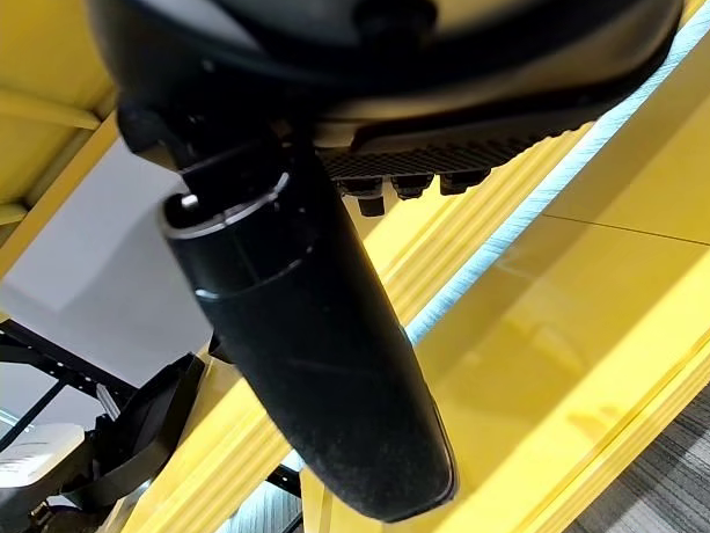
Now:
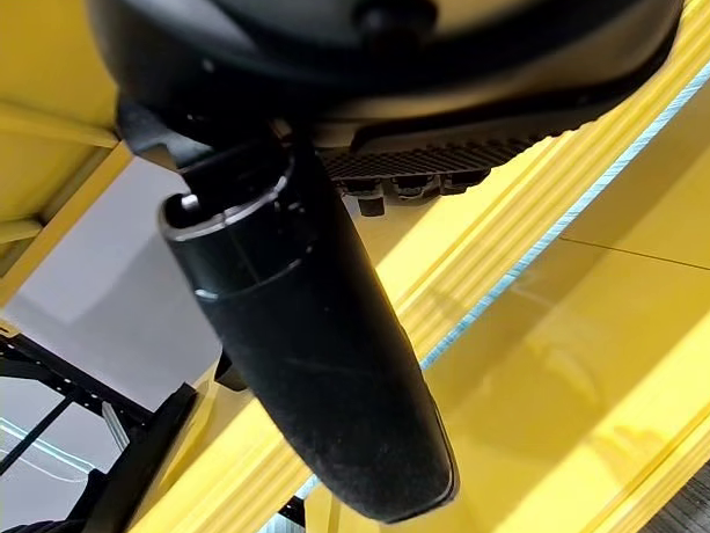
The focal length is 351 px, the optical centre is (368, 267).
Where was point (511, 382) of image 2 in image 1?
[494, 353]
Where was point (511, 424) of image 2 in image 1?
[494, 391]
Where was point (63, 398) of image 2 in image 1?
[56, 381]
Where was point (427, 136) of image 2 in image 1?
on the gripper
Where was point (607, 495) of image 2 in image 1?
[581, 450]
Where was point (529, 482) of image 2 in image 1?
[510, 442]
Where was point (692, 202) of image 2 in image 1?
[667, 176]
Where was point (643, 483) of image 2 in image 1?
[614, 439]
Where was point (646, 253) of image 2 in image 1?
[623, 226]
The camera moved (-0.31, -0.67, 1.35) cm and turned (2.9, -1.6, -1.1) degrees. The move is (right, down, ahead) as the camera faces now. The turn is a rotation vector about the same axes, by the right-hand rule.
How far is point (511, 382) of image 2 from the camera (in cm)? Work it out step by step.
In image 1: (494, 353)
Lens distortion: small
With the camera's turn undone = (494, 353) rotated by (-2.9, 1.6, 1.1) degrees = (505, 376)
Disparity in x = 505 - 511 = -6 px, too small to triangulate
Depth ~ 53.3 cm
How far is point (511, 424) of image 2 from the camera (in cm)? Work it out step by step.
In image 1: (494, 391)
Lens distortion: small
With the camera's turn undone = (494, 391) rotated by (-2.9, 1.6, 1.1) degrees = (505, 415)
Disparity in y = 415 - 424 = -9 px, too small to triangulate
Depth ~ 48.7 cm
